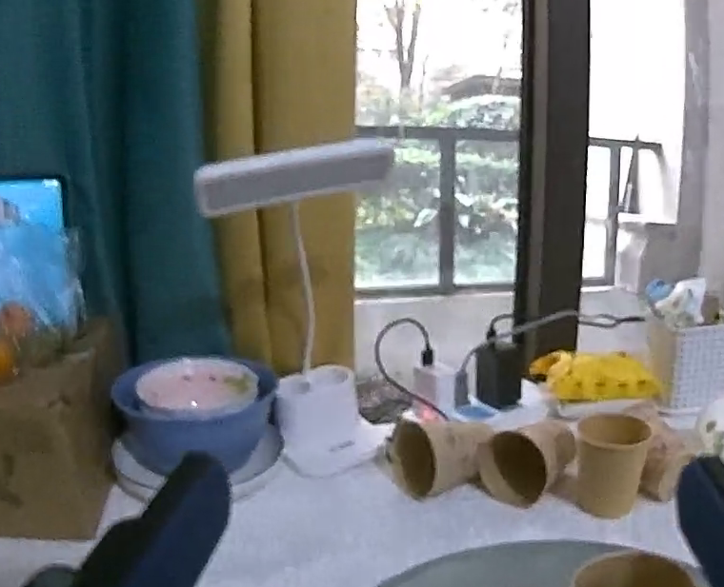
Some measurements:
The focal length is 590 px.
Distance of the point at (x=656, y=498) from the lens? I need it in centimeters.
~47.3 cm.
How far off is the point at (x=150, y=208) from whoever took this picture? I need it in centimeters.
~55.3 cm.
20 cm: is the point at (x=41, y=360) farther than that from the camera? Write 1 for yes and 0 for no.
1
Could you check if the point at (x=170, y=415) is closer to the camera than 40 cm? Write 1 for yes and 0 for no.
0
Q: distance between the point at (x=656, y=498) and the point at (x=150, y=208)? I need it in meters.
~0.565 m.
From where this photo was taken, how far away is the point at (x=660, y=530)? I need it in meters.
~0.427 m.
